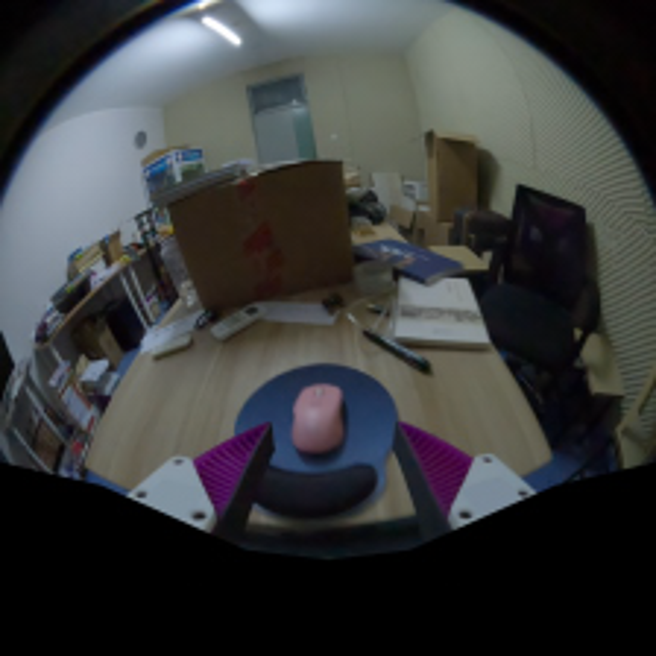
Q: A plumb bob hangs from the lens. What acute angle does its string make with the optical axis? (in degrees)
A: 54
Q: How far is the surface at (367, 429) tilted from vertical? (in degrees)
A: 90
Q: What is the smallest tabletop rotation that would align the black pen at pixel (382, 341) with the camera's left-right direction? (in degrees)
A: 51
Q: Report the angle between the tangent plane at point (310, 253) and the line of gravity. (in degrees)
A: 1
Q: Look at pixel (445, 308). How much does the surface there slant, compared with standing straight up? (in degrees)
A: 89
